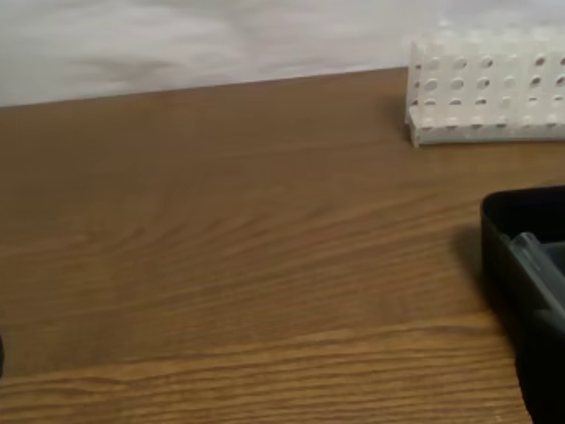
What distance is the white rack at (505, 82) from the robot's fingertips? I need it in inches.

17.2 in

